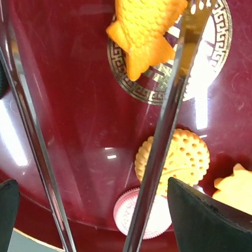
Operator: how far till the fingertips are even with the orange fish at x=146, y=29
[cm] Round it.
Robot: 5 centimeters.
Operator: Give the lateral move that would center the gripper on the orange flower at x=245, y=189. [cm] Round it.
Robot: Right by 10 centimeters.
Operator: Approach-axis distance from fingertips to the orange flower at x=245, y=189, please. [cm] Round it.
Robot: 1 centimeter.
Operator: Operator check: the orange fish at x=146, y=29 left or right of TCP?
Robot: Right.
